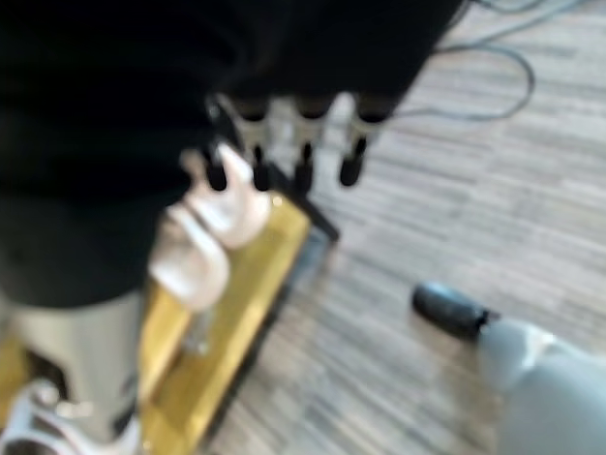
how far point (x=230, y=175) from point (x=372, y=236)
Answer in millimetres. 353
How far from point (x=342, y=59) is point (x=408, y=298) (millimetres)? 559
How far back from the lens is point (x=395, y=80) (millimetres)? 84
